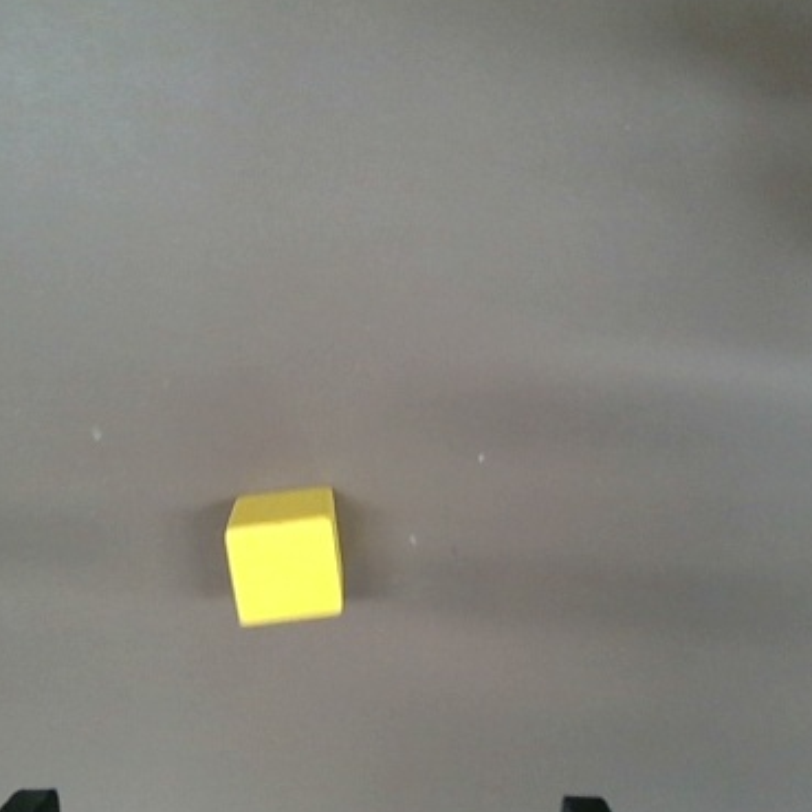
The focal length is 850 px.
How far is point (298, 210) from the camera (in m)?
0.388
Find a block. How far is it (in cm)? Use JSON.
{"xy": [284, 557], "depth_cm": 39.5}
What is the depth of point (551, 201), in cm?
39.0
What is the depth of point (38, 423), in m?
0.417
